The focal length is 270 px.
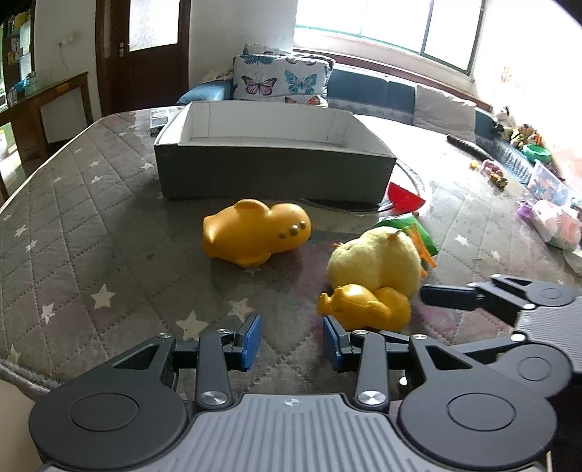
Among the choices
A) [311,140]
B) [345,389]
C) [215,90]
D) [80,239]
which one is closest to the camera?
[345,389]

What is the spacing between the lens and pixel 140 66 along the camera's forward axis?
1614 millimetres

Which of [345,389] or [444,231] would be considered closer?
[345,389]

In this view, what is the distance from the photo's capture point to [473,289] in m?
0.17

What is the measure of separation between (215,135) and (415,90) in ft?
6.43

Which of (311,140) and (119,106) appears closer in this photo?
(311,140)

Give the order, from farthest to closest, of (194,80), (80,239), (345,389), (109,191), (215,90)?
(194,80) → (215,90) → (109,191) → (80,239) → (345,389)

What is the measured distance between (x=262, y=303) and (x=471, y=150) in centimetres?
76.8

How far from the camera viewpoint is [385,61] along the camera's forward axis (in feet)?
6.58

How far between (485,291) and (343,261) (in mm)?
115

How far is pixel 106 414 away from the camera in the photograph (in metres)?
0.04

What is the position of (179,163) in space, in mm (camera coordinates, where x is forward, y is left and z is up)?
(261, 123, 100)

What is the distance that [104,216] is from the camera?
0.871ft

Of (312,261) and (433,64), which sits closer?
(312,261)

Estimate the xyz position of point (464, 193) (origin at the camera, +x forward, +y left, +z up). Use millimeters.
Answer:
(414, -314, 114)

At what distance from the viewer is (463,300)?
0.18 m

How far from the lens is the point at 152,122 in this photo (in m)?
0.46

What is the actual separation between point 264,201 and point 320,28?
268.3cm

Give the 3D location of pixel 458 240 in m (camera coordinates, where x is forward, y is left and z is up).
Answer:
(0.307, -0.216, 0.020)

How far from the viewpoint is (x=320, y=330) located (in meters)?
0.20

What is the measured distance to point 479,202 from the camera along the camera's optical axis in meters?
0.40

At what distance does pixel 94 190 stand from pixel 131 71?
2.31 meters

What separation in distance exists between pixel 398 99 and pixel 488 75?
143.4 centimetres
